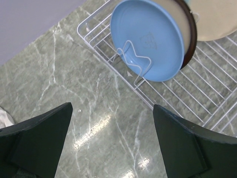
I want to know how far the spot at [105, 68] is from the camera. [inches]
It's roughly 17.1 inches from the lens.

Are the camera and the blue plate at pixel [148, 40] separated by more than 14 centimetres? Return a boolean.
True

